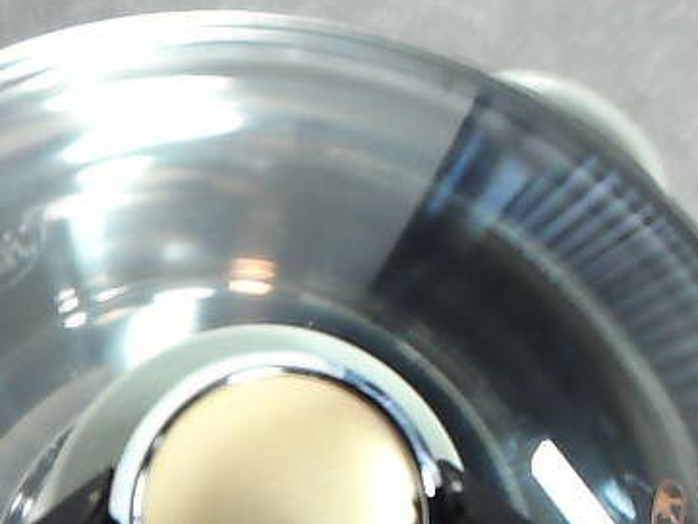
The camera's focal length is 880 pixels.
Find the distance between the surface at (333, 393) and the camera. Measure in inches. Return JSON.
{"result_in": 5.2}
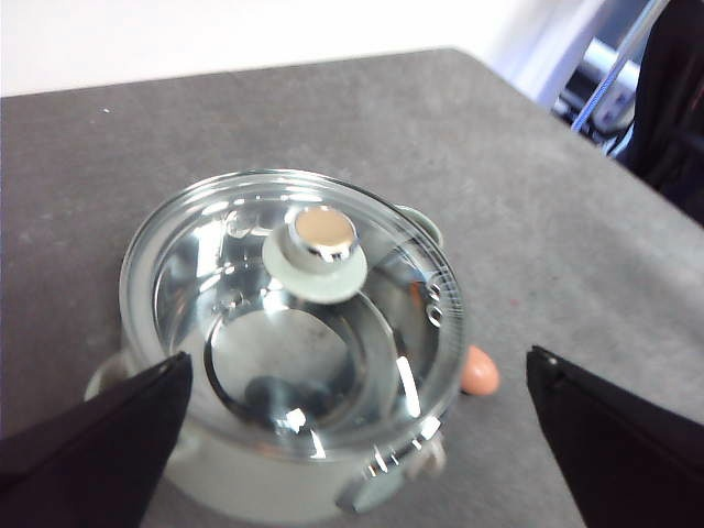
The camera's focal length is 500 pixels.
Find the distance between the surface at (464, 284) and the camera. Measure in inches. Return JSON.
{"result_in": 23.6}
